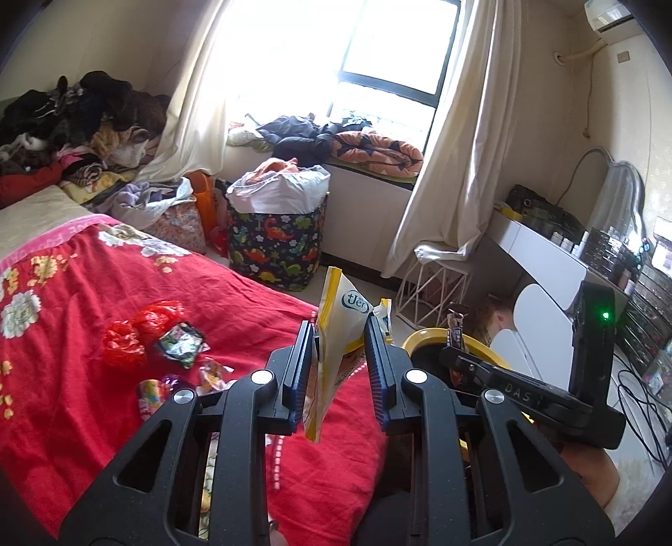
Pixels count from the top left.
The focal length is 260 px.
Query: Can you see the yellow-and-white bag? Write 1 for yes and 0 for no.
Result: 1
